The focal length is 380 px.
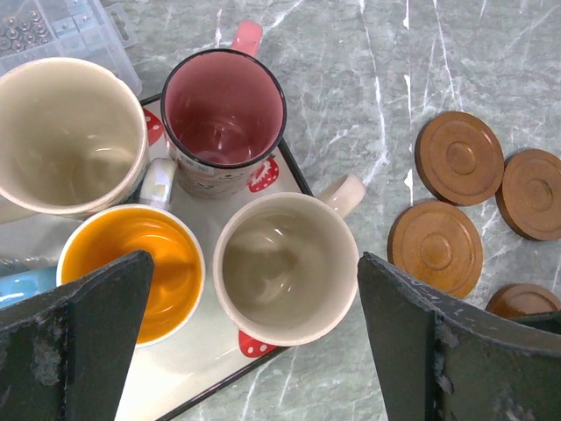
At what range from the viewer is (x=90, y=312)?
0.098 meters

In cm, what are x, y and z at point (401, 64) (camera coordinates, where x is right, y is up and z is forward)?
(14.2, 17.1, 44.6)

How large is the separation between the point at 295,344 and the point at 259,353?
0.442 feet

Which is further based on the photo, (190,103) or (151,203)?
(190,103)

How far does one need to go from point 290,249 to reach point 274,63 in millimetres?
204

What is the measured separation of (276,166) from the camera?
38.3cm

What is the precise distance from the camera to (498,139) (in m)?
0.461

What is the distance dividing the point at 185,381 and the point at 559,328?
331mm

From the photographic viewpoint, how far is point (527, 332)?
0.074 metres

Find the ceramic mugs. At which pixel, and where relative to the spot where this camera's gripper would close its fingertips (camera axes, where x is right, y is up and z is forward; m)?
[286, 267], offset (0.016, -0.034, 0.205)

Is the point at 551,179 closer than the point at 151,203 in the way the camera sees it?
No

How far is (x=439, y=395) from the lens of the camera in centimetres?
8.0

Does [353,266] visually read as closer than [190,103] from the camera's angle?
Yes

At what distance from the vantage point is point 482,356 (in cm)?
6.4

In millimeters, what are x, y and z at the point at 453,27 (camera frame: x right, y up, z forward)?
(214, 226, 473)

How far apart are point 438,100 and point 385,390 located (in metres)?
0.411

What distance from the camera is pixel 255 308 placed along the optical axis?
1.123 ft

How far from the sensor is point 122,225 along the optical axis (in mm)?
269
